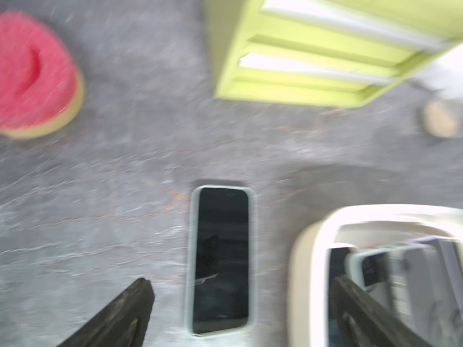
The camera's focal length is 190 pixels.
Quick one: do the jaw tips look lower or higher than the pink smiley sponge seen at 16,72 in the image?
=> lower
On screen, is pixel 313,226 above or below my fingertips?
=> above
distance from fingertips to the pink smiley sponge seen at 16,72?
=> around 25.0 centimetres
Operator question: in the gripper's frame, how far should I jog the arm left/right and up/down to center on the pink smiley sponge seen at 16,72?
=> 19.6 centimetres left and 8.7 centimetres up
